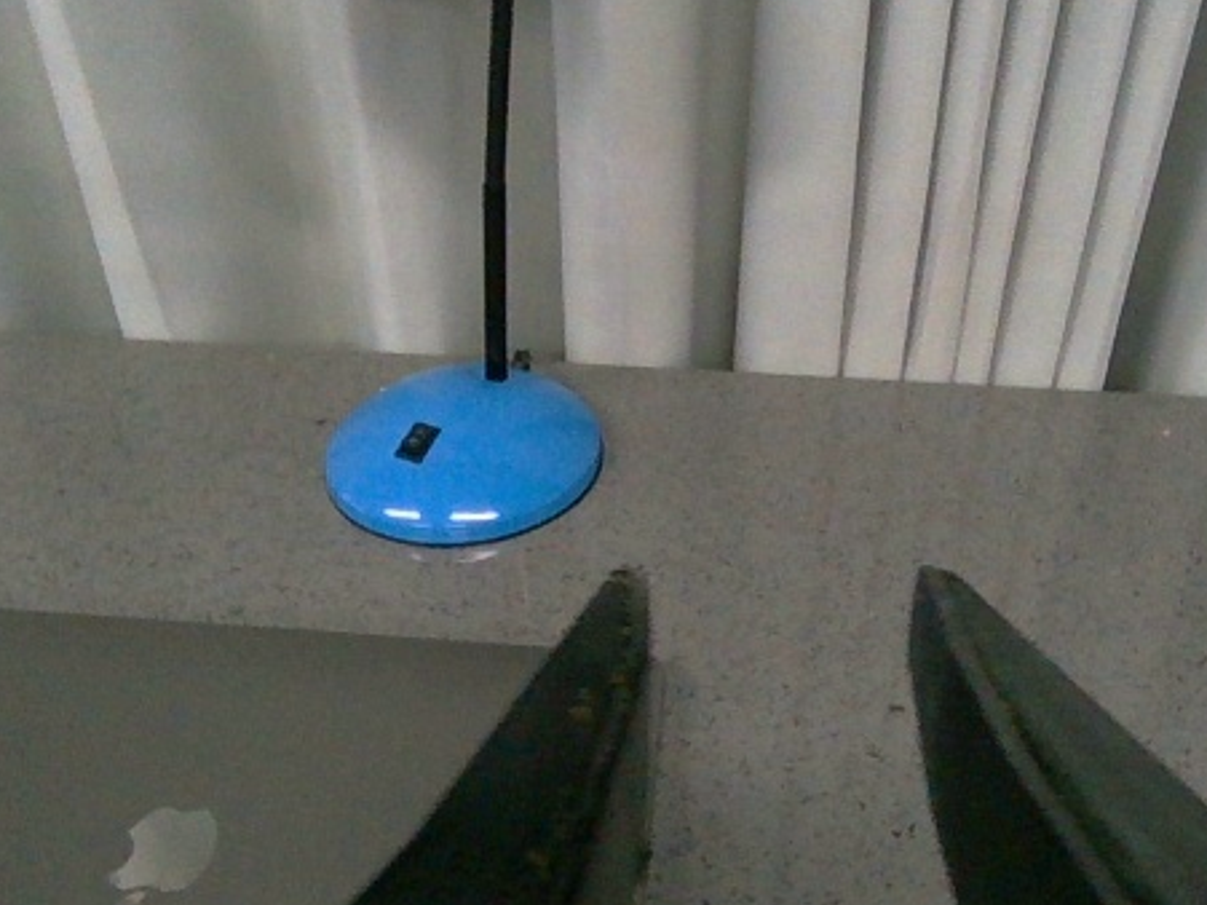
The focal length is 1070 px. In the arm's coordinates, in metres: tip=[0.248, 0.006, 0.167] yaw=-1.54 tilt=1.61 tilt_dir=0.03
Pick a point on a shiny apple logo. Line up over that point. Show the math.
Shiny apple logo: at (172, 855)
Where the gripper would land: below the picture
Gap right in the picture ≈ -0.176 m
Gap up in the picture ≈ 0.155 m
Picture right, in the arm's axes = (cos(yaw), sin(yaw)) = (cos(-1.54), sin(-1.54)) = (0.031, -1.000)
Picture up, in the arm's axes = (-sin(yaw), cos(yaw)) = (1.000, 0.031)
Move = gap right * picture right + gap up * picture up = -0.176 * (0.031, -1.000) + 0.155 * (1.000, 0.031) = (0.150, 0.181) m
Goal = tip + move = (0.248, 0.006) + (0.150, 0.181) = (0.398, 0.187) m
Length of the move = sqrt(0.150^2 + 0.181^2) = 0.235 m
Lined up to begin with (within 0.02 m)? 0.235 >= 0.02, so no
